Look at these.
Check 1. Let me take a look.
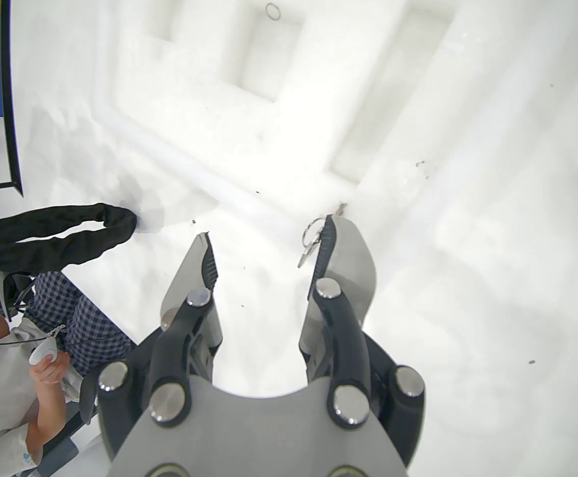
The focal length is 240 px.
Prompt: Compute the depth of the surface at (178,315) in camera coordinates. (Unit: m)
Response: Roughly 0.077 meters from the viewpoint.

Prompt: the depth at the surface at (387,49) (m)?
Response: 0.124 meters from the camera.

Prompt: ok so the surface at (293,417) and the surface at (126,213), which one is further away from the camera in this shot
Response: The surface at (126,213) lies farther out.

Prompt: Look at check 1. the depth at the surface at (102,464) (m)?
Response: Looks like 0.344 meters.

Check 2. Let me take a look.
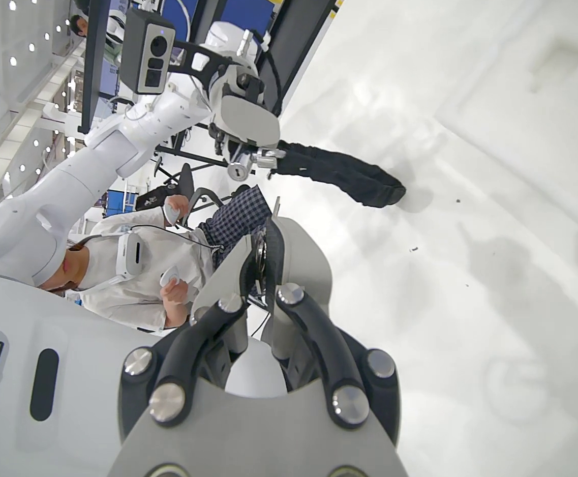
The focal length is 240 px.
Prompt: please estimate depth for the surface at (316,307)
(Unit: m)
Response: 0.078 meters, roughly.

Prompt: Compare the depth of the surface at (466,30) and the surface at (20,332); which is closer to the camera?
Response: the surface at (20,332)

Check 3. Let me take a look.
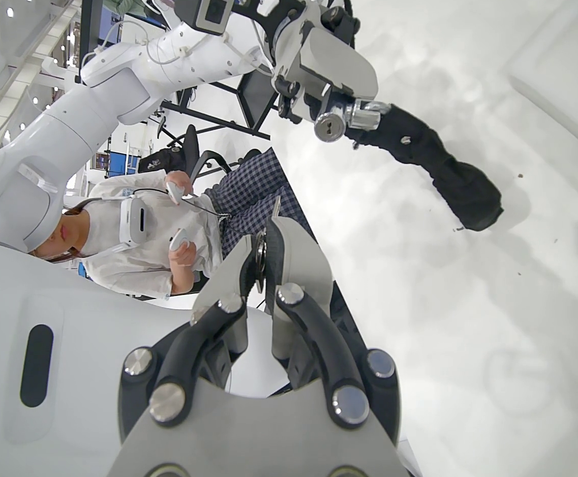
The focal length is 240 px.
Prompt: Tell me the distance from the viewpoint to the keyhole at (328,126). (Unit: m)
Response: The depth is 0.149 meters.

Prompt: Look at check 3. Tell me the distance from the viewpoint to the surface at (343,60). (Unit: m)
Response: Its depth is about 0.158 meters.

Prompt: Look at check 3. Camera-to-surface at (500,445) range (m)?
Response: Depth: 0.268 meters.

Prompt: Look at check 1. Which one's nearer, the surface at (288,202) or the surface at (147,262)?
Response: That would be the surface at (288,202).

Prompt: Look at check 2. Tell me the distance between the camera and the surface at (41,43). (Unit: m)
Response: Close to 3.774 meters.

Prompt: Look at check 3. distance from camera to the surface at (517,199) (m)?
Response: Maybe 0.270 meters.

